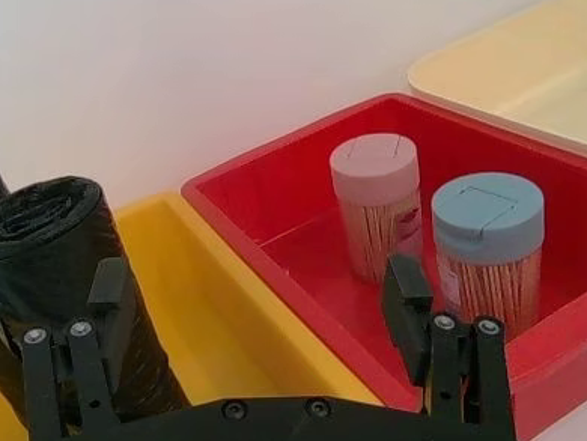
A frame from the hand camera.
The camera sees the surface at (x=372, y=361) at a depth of 23.3 cm.
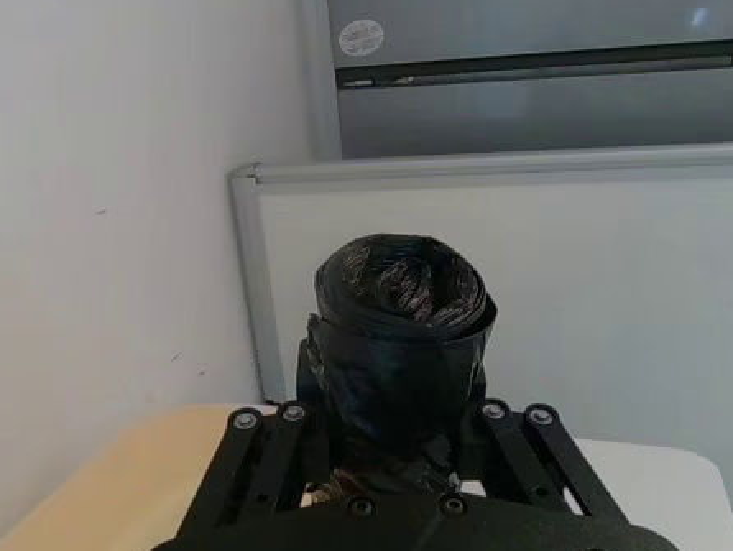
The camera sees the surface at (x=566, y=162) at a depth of 65.0 cm.
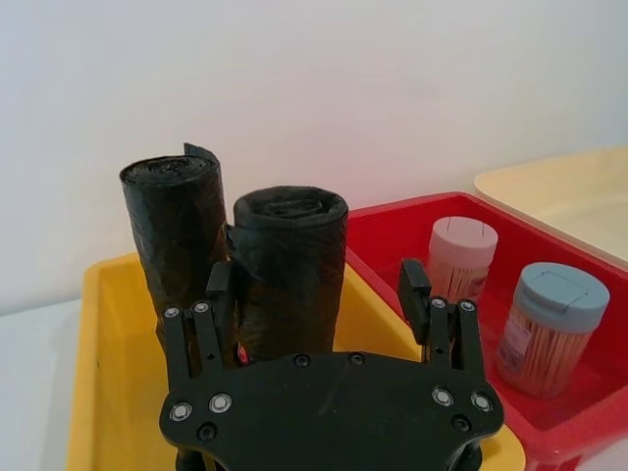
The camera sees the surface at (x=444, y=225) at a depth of 31.7 cm.
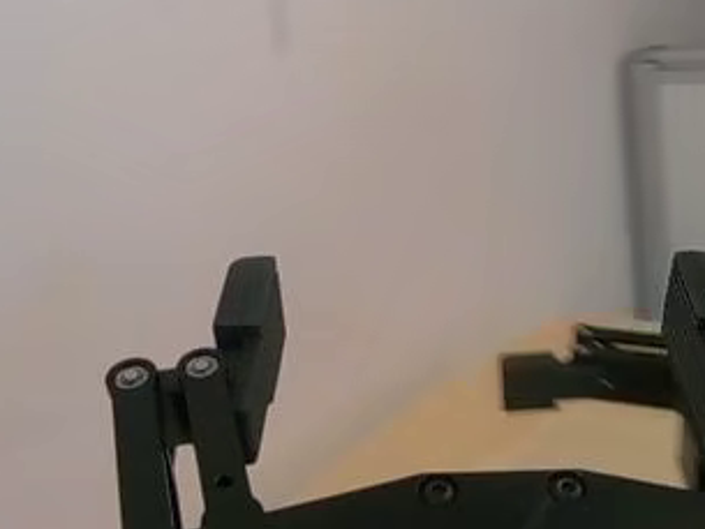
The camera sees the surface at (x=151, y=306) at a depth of 49.2 cm.
